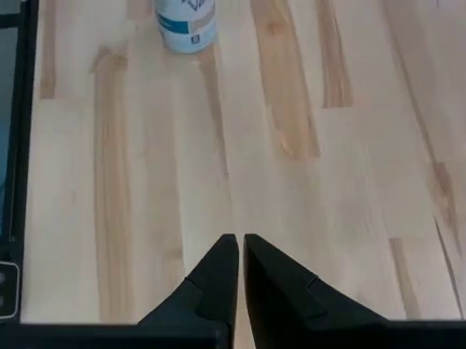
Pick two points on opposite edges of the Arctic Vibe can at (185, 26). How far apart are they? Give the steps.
Physical size ~ 5.4 cm
Opposite edges: (159, 26), (215, 26)
Apparent size = 215 - 159 = 56 px
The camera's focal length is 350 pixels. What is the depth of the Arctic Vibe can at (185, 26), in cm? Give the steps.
Distance = focal length * physical size / apparent size = 350 * 5.4 / 56 = 33.8 cm
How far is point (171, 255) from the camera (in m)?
0.304
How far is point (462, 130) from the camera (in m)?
0.327
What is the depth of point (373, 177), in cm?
31.7
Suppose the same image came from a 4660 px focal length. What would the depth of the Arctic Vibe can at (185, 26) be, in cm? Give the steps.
Distance = focal length * physical size / apparent size = 4660 * 5.4 / 56 = 449.4 cm
